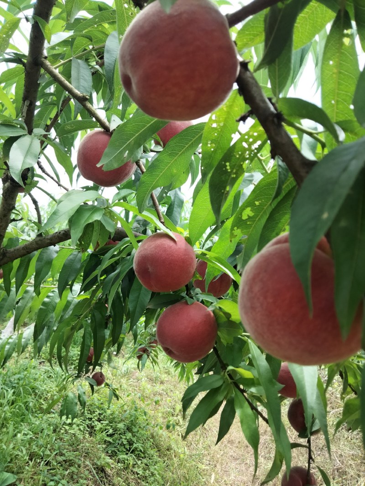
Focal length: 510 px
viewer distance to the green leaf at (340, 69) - 439 mm
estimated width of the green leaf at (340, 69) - 31 mm
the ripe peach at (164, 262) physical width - 82 mm
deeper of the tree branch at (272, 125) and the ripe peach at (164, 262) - The ripe peach
